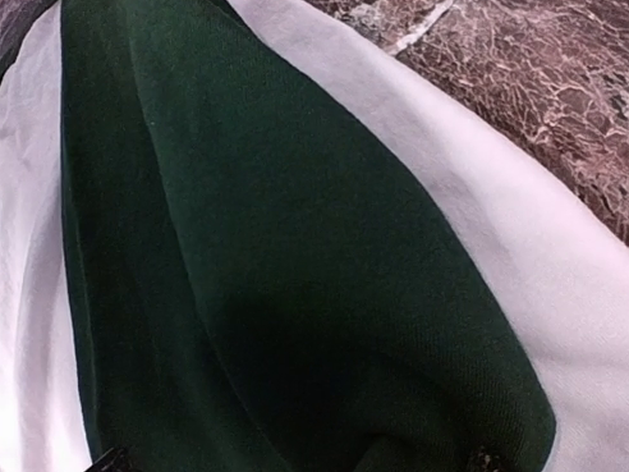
estimated depth of the point at (312,45): 13.7 centimeters
estimated depth of the point at (68,458): 16.9 centimeters
estimated depth of the point at (154,458): 13.6 centimeters
